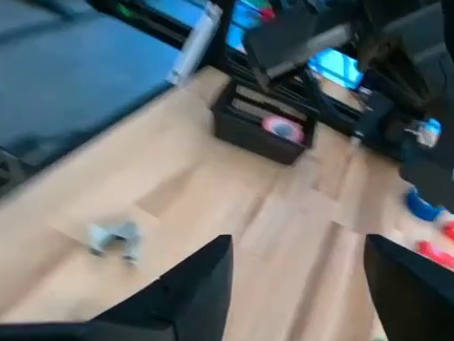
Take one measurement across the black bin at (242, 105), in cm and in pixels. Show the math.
True size ≈ 15.5 cm
Edge pixels: (215, 102), (312, 141)
Apparent size = √((312 − 215)² + (141 − 102)²) = 105 px
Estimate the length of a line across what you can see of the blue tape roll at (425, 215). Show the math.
True size ≈ 5.6 cm
Edge pixels: (406, 195), (437, 217)
Apparent size = √((437 − 406)² + (217 − 195)²) = 38 px
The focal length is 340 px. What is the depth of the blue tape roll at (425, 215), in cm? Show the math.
Depth = focal length × true size ÷ apparent size = 340 × 5.6 ÷ 38 = 50.1 cm
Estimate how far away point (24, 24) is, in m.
2.064
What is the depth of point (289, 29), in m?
0.152
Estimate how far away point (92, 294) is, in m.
0.308
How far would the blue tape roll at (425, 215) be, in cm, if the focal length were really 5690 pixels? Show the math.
Depth = focal length × true size ÷ apparent size = 5690 × 5.6 ÷ 38 = 838.5 cm
